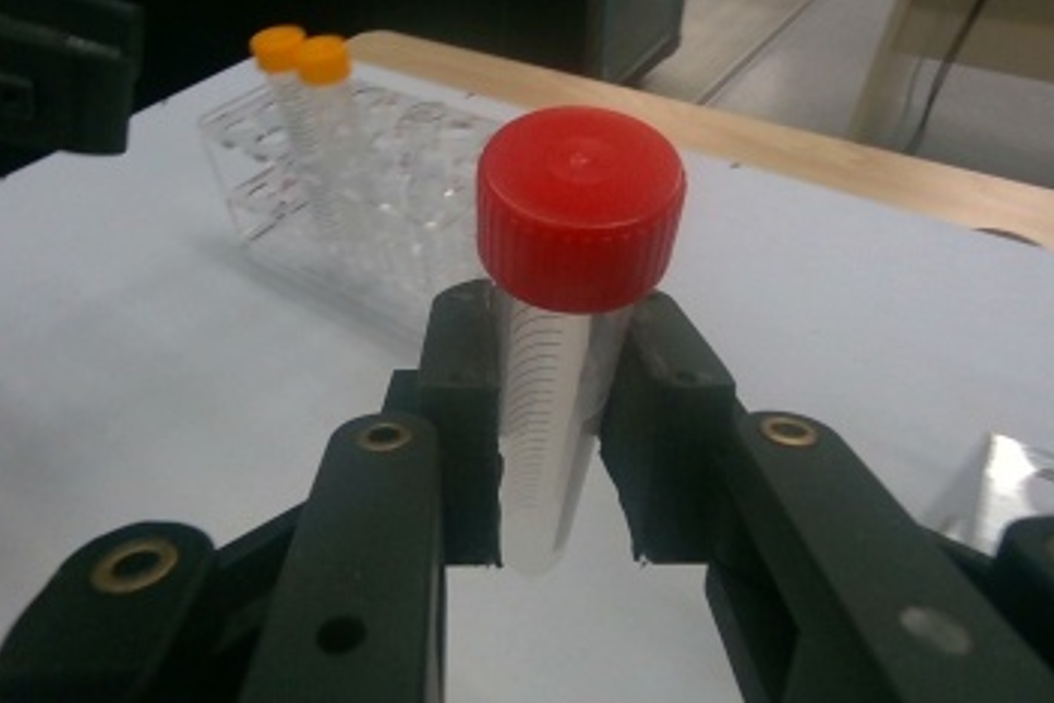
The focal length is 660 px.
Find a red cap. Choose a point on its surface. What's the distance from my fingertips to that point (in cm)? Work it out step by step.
Where the fingertips would meet: at (552, 380), depth ≈ 11.2 cm
Red cap: at (584, 181), depth ≈ 6.4 cm
Forward = object depth − fingertip depth = 6.4 − 11.2 = -4.8 cm
Right of the fingertips ≈ -0.1 cm
Down from the fingertips ≈ -2.2 cm
Total distance = √(forward² + right² + down²) = √((-4.8)² + (-0.1)² + (-2.2)²) = 5.3 cm
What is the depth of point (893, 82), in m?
1.346
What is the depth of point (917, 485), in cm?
24.3
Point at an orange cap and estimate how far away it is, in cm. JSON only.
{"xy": [274, 46], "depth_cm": 25.4}
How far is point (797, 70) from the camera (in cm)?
201.9
